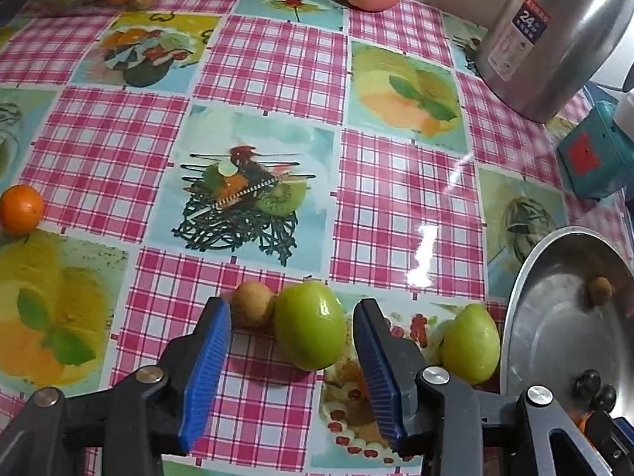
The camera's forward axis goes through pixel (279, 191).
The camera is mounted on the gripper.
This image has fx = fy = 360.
- Compute the position of the green apple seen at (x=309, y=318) relative to the camera in mm. Axis convention: x right, y up, z backward.
= (11, -55, -180)
